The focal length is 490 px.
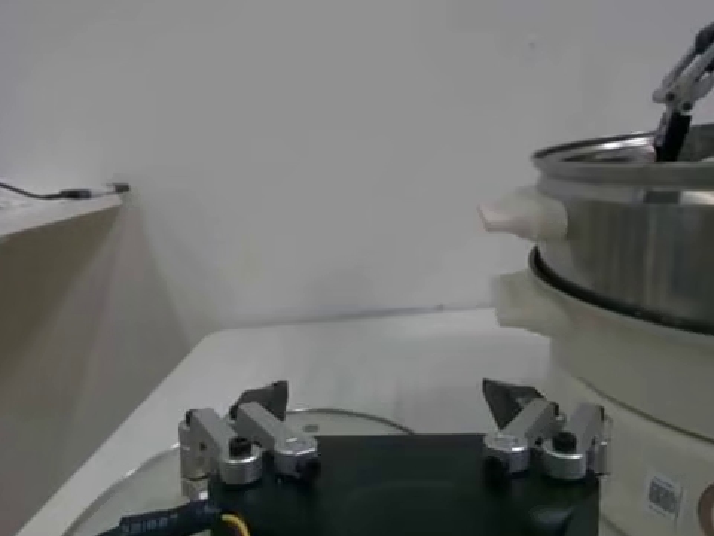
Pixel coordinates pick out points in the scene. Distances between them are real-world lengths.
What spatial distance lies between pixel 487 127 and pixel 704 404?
452 mm

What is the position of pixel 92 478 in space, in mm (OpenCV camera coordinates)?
(-223, 178, 409)

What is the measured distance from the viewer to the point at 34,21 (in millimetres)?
636

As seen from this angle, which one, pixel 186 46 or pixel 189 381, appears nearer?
pixel 189 381

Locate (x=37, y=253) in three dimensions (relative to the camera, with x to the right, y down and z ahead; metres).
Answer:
(-0.474, -0.021, 0.725)

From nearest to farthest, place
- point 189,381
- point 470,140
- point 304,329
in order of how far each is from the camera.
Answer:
1. point 189,381
2. point 470,140
3. point 304,329

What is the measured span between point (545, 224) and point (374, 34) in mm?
419

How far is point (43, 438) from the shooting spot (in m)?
0.820

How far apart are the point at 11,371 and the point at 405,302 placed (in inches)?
25.54

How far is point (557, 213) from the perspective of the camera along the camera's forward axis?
0.267 metres

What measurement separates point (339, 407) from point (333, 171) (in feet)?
1.022

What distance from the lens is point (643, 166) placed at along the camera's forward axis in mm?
210

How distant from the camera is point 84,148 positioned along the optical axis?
2.208 feet

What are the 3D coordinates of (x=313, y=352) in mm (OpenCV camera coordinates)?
(-54, 103, 598)

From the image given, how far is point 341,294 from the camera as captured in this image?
0.688 meters

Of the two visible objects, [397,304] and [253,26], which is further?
[397,304]

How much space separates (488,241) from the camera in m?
0.643

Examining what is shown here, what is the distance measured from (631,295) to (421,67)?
1.462 ft

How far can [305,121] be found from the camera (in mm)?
628

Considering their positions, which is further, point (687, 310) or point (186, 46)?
point (186, 46)

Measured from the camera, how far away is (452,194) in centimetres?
63.2

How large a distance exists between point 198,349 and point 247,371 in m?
0.117

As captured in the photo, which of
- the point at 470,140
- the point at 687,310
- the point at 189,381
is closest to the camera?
the point at 687,310
